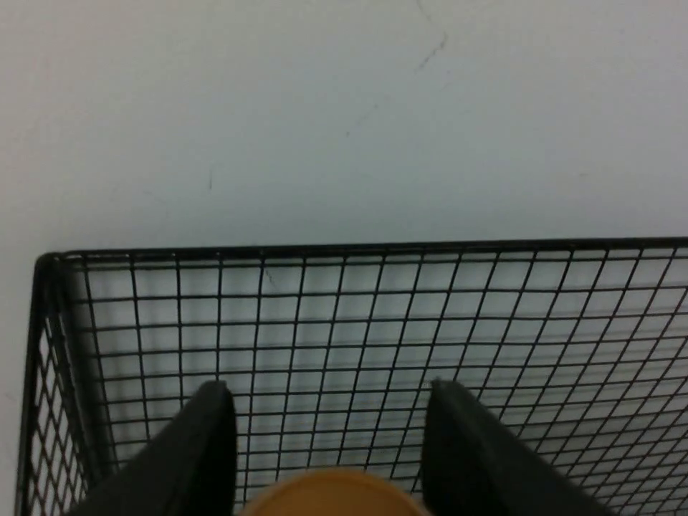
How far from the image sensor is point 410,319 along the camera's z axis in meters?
0.302

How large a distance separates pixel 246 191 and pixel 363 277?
66mm

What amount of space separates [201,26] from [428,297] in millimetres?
152

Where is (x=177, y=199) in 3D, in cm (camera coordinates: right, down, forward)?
(-6.6, -2.3, 25.6)

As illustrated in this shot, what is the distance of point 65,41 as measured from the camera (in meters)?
0.219

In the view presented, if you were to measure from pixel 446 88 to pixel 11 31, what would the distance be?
0.509ft

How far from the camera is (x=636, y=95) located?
0.267 m

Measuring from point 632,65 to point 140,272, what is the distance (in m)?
0.211

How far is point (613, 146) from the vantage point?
0.278 metres

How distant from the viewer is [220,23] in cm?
22.4

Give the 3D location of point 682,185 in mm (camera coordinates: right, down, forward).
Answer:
(150, -32, 295)

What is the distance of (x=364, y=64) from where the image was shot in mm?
241

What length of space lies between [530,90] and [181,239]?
151 millimetres

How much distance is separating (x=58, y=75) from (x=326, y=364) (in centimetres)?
17.0

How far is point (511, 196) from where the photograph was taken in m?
0.282

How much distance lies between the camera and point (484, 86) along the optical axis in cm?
25.3

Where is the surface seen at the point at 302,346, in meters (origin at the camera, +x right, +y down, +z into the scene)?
(-0.019, 0.042, 0.302)

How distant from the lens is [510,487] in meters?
0.080
